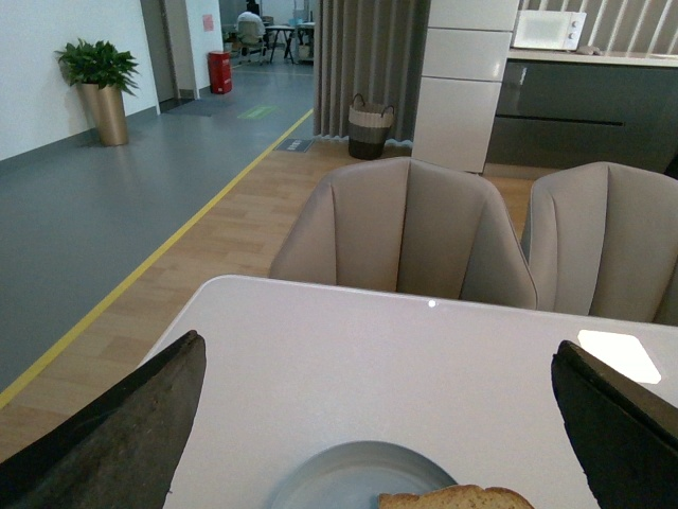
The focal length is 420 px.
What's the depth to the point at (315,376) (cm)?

57.0 cm.

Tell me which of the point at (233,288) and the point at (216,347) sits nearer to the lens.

The point at (216,347).

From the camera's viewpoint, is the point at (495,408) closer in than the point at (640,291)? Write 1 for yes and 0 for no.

1

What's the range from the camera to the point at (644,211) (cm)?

77.9 cm.

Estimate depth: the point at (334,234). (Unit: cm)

79.9 cm.

